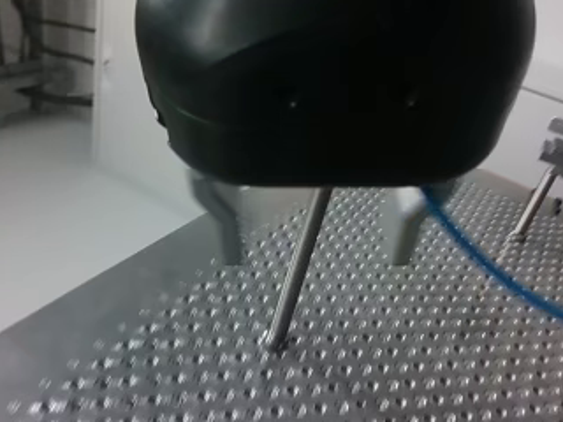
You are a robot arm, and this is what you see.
the spot at pixel (454, 285) depth from viewpoint - 0.477 m.
the stem seen at (535, 204) z-depth - 0.562 m.
depth of the upright post seen at (285, 308) - 0.347 m.
the spot at pixel (264, 347) observed depth - 0.360 m.
the spot at pixel (350, 208) distance from lens - 0.556 m.
the spot at pixel (92, 85)-the spot at pixel (389, 403) closer to camera - The spot at pixel (389, 403).
